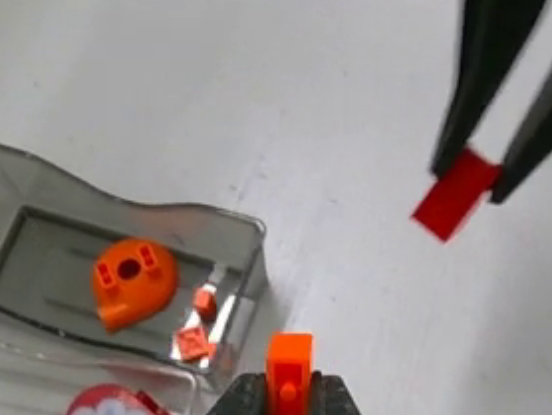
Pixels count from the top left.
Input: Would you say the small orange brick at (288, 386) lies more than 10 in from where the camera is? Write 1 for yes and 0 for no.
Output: 0
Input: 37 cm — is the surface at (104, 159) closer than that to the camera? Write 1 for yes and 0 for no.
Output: 0
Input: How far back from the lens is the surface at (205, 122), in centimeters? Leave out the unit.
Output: 48.0
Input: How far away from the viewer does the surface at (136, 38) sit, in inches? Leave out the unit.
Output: 20.1
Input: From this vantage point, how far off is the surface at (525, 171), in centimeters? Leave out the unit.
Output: 24.2
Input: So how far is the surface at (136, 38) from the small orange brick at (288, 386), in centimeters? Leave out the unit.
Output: 40.8
